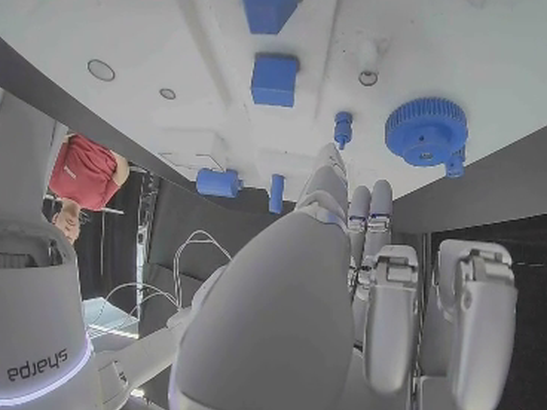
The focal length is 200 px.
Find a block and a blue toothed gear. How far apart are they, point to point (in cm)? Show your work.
Block: at (275, 77), depth ≈ 8.9 cm
Blue toothed gear: at (424, 131), depth ≈ 11.4 cm
Offset in the image plane ≈ 9.4 cm
Depth offset = 11.4 - 8.9 = 2.5 cm
Distance = √(offset in the image plane² + depth offset²) = √(9.4² + 2.5²) = 9.7 cm
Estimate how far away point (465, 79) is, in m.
0.080
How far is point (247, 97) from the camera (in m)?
0.121
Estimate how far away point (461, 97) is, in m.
0.093
